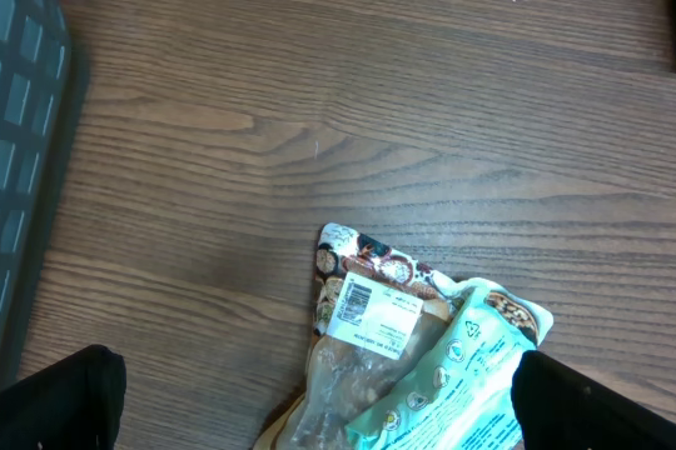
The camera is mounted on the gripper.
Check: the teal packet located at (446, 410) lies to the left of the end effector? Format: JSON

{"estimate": false}

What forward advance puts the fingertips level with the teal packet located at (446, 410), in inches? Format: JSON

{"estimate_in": 3.3}

